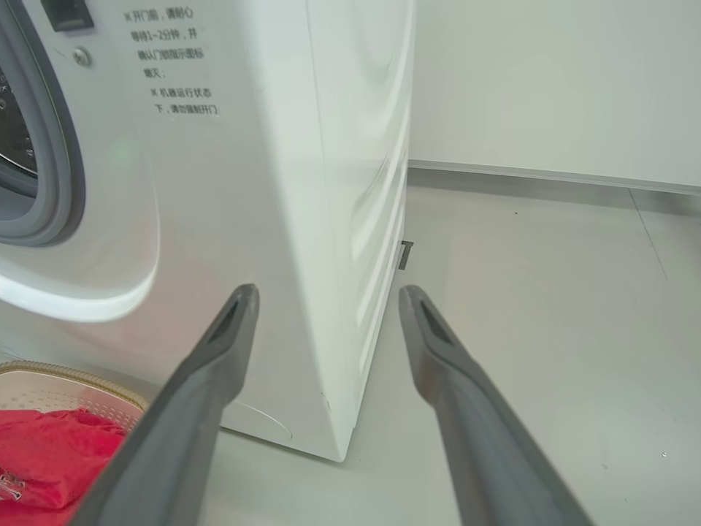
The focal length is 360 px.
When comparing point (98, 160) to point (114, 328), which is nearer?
point (98, 160)

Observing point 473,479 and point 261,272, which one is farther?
point 261,272

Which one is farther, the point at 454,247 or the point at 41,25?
the point at 454,247

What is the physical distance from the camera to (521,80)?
67.5 cm

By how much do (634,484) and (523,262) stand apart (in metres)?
0.380

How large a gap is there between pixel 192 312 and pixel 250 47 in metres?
0.184

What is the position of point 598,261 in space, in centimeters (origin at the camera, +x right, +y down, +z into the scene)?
(44.3, -0.2, 68.7)

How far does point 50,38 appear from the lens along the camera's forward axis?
154 mm

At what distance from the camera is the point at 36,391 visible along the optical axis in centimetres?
39.3

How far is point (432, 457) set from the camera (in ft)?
1.439

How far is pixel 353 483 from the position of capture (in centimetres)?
41.5

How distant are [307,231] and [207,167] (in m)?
0.060

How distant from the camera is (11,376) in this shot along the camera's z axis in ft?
1.224

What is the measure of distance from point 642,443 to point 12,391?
2.565 feet

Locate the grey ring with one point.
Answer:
(58, 167)

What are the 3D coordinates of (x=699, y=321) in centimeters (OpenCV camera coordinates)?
(53.4, 9.1, 58.1)

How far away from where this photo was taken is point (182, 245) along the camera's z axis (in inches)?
7.88

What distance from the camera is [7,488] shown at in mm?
243
